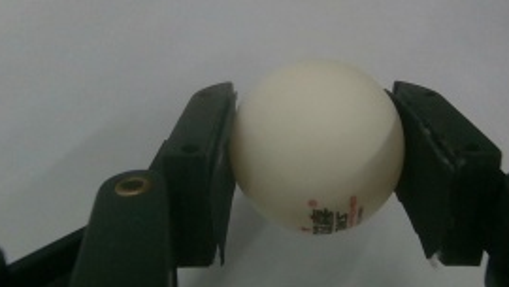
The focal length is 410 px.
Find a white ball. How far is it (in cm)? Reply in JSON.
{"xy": [315, 150], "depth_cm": 6.7}
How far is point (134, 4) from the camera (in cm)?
16.2
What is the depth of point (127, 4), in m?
0.162
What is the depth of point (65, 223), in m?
0.116
